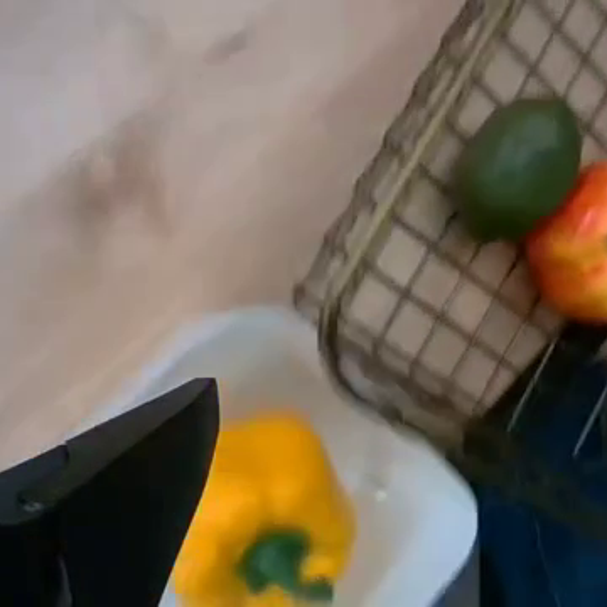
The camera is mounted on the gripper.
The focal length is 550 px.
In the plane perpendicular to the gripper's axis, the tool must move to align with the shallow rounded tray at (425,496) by 3.6 centimeters to the right and 14.8 centimeters down.
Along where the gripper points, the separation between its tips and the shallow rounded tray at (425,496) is 15.6 centimeters.
